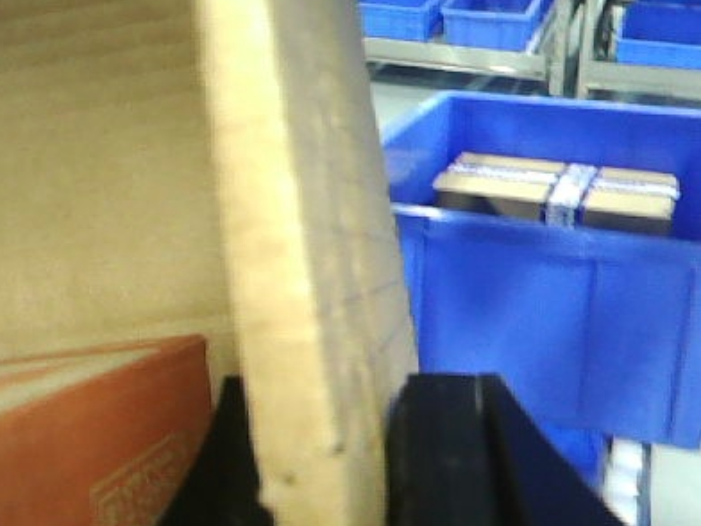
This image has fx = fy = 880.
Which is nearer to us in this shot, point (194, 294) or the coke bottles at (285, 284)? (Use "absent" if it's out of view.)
absent
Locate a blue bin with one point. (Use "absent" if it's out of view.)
(576, 265)
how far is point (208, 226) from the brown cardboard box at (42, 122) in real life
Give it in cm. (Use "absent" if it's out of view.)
6.3
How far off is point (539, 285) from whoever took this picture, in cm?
65.6
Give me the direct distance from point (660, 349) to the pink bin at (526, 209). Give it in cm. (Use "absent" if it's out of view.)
absent
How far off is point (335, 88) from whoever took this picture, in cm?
10.7
